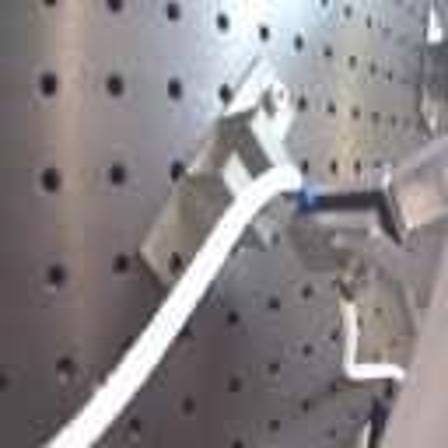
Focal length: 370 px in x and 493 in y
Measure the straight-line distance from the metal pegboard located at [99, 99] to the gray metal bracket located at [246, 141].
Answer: 5.4 cm.
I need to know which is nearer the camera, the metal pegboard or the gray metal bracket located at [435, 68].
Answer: The metal pegboard.
